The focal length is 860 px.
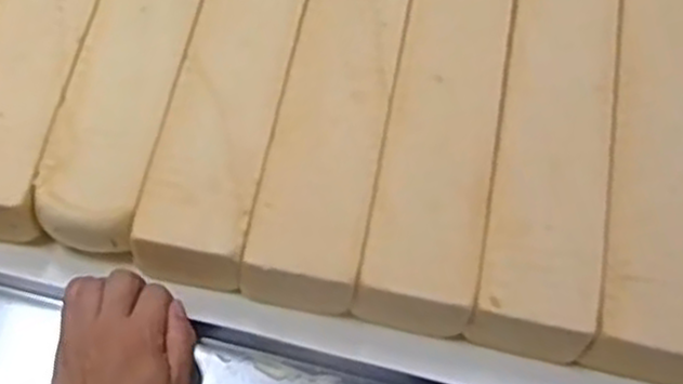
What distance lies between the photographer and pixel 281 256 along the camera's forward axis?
0.565m

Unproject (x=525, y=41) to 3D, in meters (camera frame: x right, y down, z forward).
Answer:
(0.137, -0.112, 0.694)

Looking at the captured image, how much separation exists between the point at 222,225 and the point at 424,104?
18.1 cm

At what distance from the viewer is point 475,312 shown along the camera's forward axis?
56.7 cm

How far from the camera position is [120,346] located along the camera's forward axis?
518 millimetres

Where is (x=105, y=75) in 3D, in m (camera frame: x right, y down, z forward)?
(-0.174, -0.086, 0.631)

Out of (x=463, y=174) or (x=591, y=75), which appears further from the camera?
(x=591, y=75)

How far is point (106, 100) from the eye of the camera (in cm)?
61.8

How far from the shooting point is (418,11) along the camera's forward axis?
27.43 inches

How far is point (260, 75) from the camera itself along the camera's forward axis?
2.120ft

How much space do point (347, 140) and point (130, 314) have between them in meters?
0.200

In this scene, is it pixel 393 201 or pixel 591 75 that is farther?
pixel 591 75

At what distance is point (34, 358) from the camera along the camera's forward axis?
0.557 metres

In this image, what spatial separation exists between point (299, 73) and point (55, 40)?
184mm

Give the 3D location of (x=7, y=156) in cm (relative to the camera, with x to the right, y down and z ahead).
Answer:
(-23.4, -2.6, 58.6)

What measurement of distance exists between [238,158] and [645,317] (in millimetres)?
286

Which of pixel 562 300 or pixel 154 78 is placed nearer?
pixel 562 300

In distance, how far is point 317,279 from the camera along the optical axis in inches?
22.15

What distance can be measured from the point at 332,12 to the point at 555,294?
0.900 ft

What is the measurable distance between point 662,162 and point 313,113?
0.815 feet

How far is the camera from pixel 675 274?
597mm
